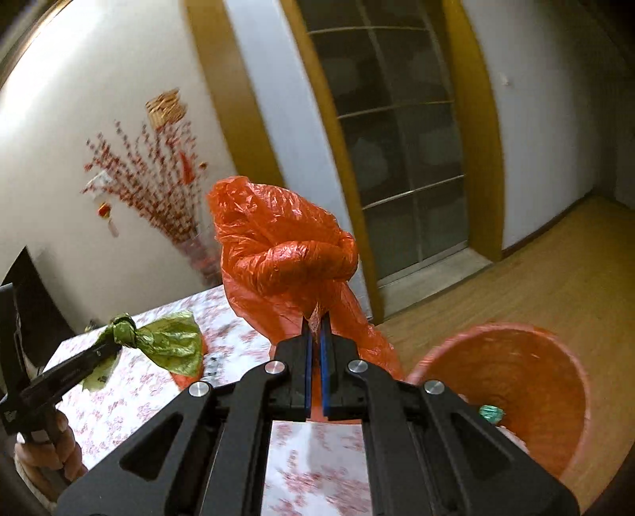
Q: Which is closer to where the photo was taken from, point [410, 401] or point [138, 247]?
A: Point [410, 401]
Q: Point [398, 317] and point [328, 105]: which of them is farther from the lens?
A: Point [398, 317]
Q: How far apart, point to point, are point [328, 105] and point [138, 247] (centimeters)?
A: Roughly 98.5 centimetres
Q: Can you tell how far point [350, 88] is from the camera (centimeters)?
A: Roughly 103.1 centimetres
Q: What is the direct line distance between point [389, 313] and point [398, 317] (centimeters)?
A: Roughly 6.3 centimetres
